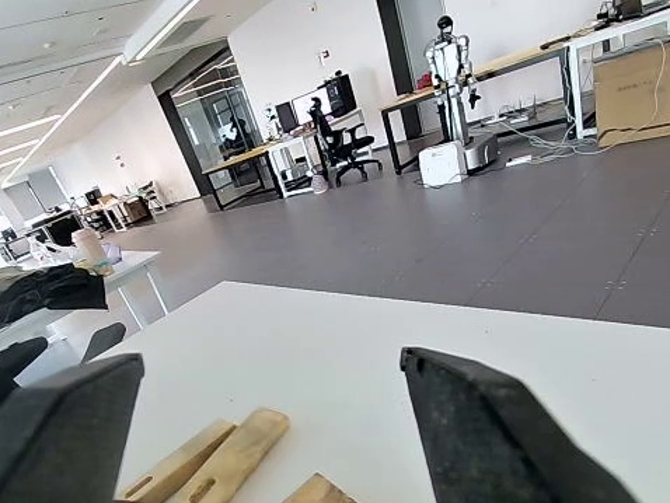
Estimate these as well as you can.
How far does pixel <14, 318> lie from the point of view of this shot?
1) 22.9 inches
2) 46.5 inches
2) 46.5 inches

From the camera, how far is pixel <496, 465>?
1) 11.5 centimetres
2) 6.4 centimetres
2) 6.4 centimetres

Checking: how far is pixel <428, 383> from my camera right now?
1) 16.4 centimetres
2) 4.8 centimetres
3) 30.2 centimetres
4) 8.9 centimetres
4) 8.9 centimetres

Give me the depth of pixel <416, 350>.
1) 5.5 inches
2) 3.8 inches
2) 3.8 inches

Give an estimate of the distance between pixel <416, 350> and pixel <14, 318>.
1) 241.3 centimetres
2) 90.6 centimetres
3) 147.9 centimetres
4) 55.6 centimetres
3) 147.9 centimetres

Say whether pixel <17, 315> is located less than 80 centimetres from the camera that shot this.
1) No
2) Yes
1) No

